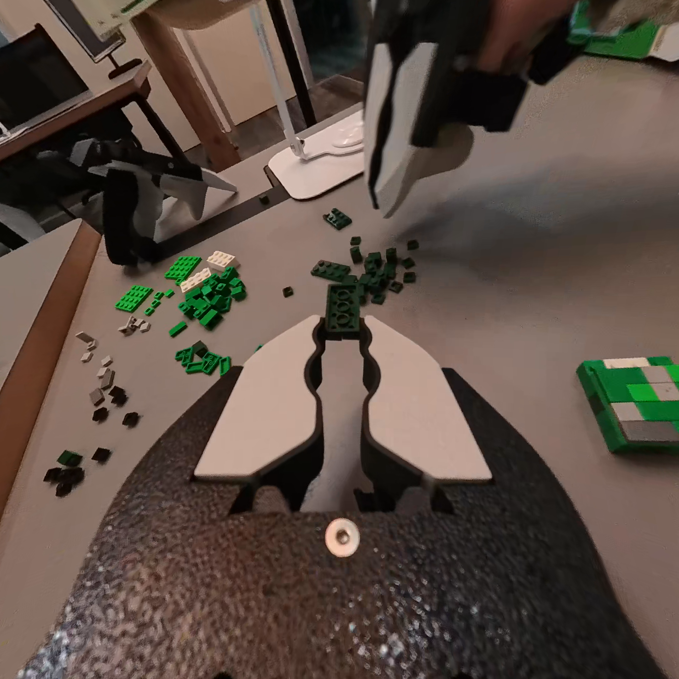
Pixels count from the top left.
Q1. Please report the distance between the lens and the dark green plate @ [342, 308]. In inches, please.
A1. Around 5.4 in.

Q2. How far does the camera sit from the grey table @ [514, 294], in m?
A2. Around 0.181 m.

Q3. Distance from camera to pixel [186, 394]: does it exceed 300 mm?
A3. Nope.

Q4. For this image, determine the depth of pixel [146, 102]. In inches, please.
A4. Around 53.8 in.

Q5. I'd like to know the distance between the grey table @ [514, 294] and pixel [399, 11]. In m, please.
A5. Around 0.167 m.

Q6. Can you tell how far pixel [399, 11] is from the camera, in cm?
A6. Around 14.9 cm.

